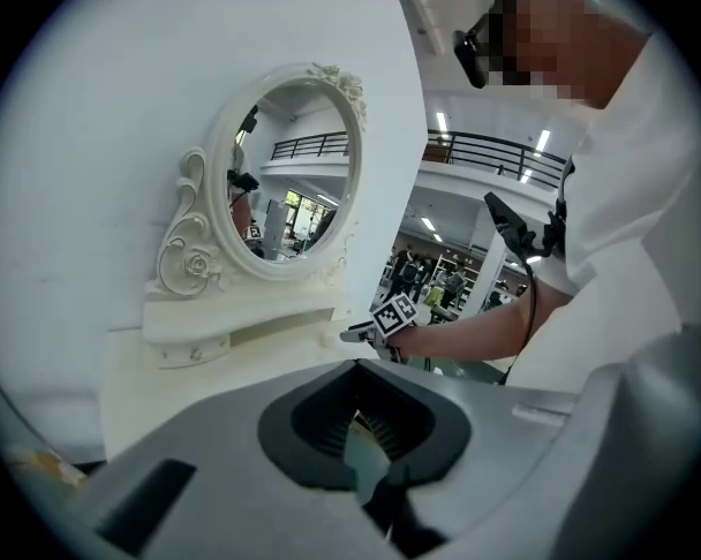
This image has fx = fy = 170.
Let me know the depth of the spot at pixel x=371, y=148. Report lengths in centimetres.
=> 61.0cm or so.
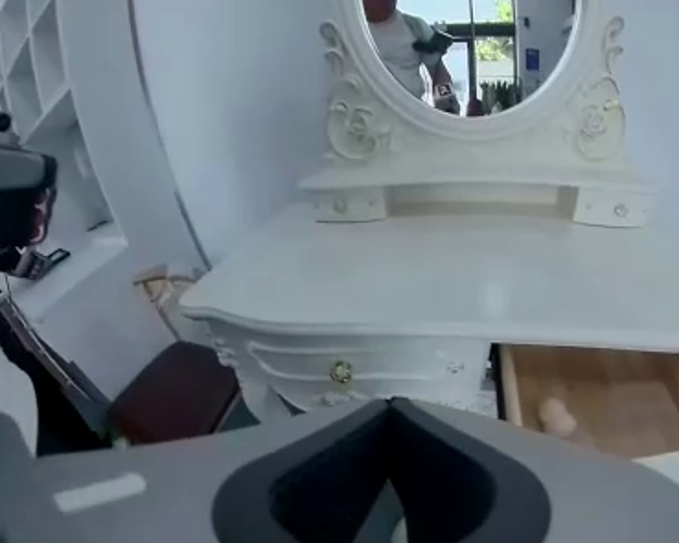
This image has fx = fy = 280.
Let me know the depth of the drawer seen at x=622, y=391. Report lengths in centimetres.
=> 26.6cm or so.
